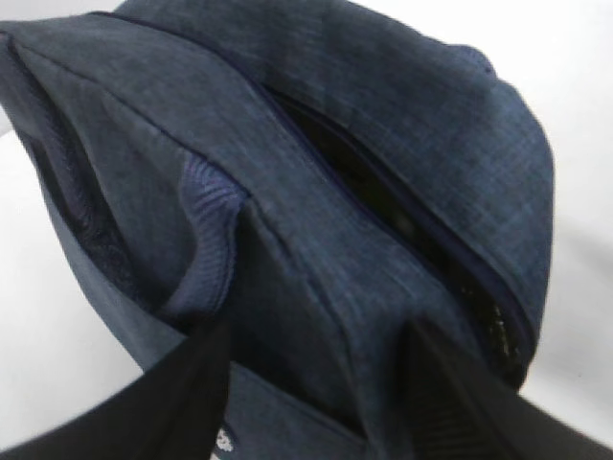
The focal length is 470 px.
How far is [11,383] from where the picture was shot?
29.8cm

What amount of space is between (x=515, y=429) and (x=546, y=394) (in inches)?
8.64

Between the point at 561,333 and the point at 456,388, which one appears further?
the point at 561,333

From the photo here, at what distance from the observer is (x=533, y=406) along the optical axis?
7.9cm

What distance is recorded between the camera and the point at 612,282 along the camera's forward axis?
0.28 metres

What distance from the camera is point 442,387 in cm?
8.9

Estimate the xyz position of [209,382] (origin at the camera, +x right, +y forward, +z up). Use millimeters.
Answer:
(-20, 97, -34)

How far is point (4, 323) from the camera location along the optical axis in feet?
1.06

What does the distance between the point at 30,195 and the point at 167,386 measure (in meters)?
0.37

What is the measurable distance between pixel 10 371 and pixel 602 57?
0.50 meters

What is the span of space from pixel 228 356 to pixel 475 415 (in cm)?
6.0

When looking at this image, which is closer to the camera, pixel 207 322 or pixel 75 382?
pixel 207 322

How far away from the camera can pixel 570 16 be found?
42.8cm

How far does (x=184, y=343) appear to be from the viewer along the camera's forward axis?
98 mm

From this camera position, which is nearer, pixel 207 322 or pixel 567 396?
pixel 207 322

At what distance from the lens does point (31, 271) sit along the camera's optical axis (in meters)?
0.34

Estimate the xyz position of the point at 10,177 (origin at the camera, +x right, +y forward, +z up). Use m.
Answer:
(-0.252, 0.405, 0.031)
